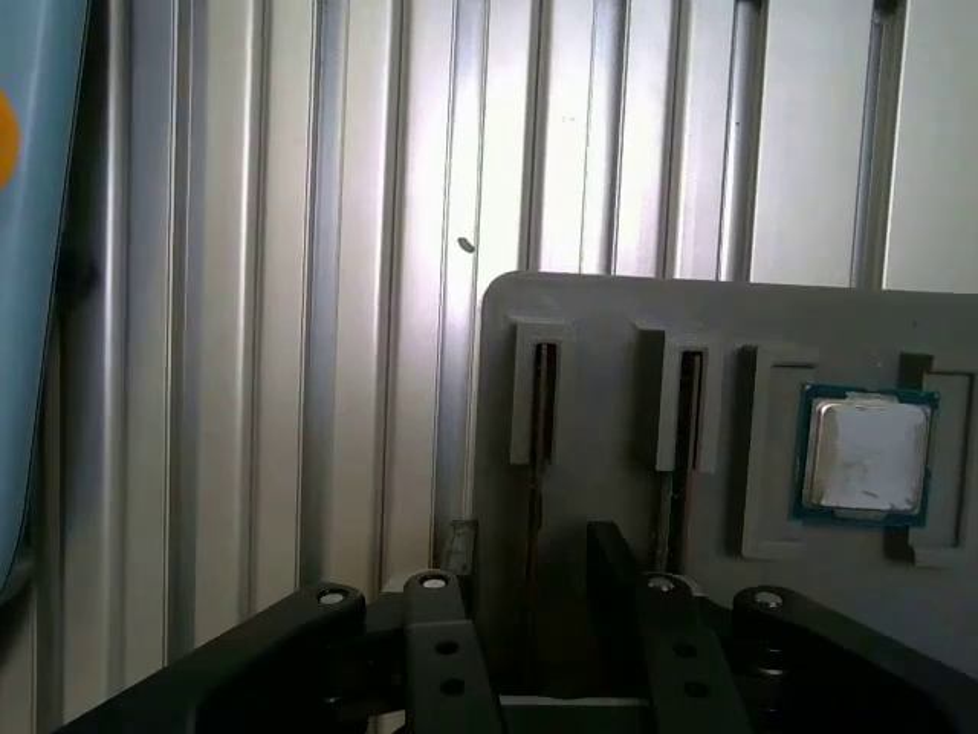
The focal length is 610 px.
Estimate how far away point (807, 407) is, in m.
0.16
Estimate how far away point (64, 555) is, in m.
0.18
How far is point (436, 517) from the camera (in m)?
0.18
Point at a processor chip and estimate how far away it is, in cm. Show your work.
Location: (864, 439)
Endpoints: (861, 523), (869, 392)
Size in the image = sqrt((869 - 861)^2 + (523 - 392)^2) = 131 px
True size ≈ 3.7 cm
Distance = focal length * true size / size in the image = 610 * 3.7 / 131 = 17.2 cm
